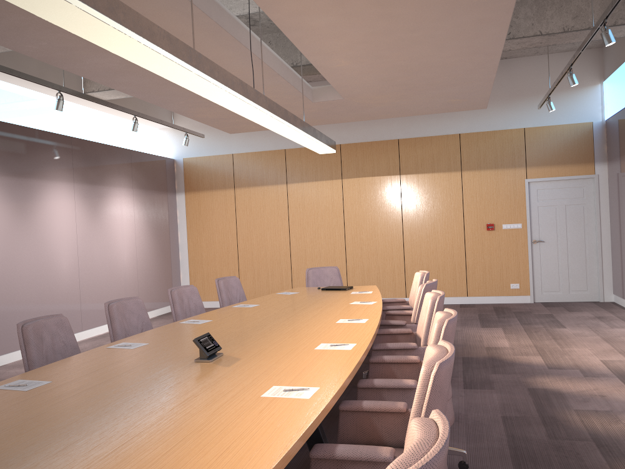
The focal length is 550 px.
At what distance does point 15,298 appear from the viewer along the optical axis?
7.08 meters

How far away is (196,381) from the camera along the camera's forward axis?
2797 mm

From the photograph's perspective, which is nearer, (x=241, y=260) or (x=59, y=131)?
(x=59, y=131)

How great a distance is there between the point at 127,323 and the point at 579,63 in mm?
8445

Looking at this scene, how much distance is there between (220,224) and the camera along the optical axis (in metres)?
11.0

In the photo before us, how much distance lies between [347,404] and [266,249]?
8.18 meters

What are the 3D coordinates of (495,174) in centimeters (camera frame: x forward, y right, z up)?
(971, 321, 105)

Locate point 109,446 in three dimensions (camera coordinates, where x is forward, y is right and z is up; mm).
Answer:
(1985, -726, -760)

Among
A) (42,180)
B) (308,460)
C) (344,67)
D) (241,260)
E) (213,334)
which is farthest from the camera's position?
(241,260)

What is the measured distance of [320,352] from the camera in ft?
10.9

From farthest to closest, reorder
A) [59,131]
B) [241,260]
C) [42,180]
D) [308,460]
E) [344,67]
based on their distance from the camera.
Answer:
[241,260]
[59,131]
[42,180]
[344,67]
[308,460]

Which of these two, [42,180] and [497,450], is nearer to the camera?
[497,450]

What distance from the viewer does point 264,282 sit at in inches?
427

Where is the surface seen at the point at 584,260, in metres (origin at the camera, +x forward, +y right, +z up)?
(9.43, 4.65, -0.44)

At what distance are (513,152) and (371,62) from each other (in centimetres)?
509

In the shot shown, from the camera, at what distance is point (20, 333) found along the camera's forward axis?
3741 mm

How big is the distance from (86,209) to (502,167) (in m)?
6.94

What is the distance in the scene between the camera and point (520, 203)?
9618mm

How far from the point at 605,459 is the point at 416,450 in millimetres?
2659

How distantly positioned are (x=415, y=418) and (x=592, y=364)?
15.4ft

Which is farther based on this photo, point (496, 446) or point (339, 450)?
point (496, 446)

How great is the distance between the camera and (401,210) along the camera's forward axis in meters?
10.1

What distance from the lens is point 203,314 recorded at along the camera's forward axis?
16.8ft
